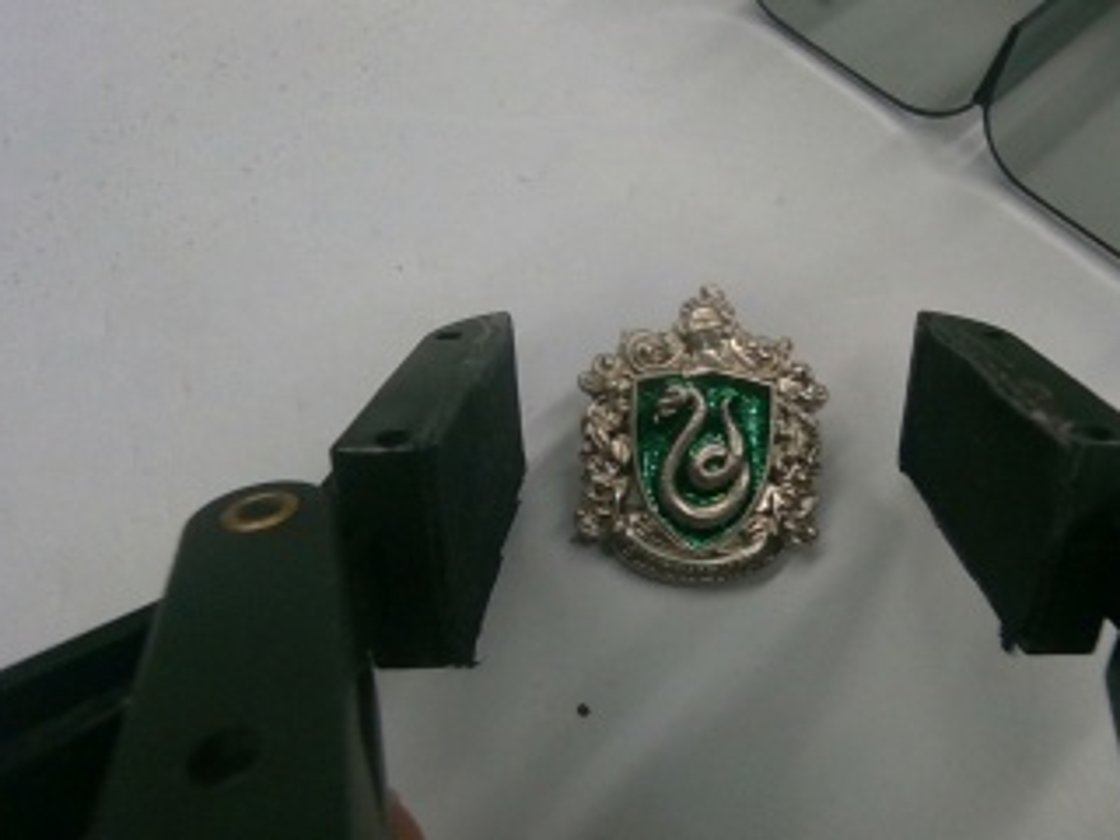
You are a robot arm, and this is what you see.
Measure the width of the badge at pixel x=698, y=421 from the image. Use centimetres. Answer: 3.1cm
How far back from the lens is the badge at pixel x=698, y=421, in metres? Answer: 0.101m
